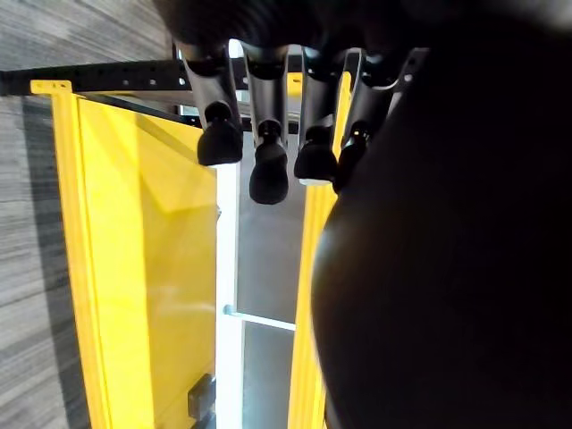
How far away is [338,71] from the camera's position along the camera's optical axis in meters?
0.090

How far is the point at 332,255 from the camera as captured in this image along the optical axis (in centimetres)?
7.8

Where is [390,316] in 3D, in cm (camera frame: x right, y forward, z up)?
(2.0, 5.9, -1.8)

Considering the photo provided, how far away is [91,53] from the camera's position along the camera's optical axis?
683 mm

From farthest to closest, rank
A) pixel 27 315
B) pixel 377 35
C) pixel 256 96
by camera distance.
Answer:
pixel 27 315 > pixel 256 96 > pixel 377 35

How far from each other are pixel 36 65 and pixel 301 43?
0.788 metres

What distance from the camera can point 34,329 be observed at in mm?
626

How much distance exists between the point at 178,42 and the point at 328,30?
40mm

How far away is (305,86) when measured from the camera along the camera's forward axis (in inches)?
3.94

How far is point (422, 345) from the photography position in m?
0.054

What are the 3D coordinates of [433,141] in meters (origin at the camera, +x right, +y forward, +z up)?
(0.031, 0.062, 0.019)

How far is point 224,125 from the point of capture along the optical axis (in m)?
0.104

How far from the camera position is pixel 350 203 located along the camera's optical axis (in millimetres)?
80

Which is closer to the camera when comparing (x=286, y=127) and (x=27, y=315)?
(x=286, y=127)

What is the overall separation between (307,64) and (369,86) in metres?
0.022

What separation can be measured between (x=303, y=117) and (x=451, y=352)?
0.092 meters

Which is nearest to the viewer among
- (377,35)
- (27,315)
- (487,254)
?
(487,254)

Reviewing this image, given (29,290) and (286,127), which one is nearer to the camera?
(286,127)

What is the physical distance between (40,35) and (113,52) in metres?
0.168

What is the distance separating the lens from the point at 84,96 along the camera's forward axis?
0.497 meters

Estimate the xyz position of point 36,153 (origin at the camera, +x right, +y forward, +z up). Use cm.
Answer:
(-55.0, 60.6, 16.4)

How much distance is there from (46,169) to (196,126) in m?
0.374

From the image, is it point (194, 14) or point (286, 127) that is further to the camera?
point (286, 127)
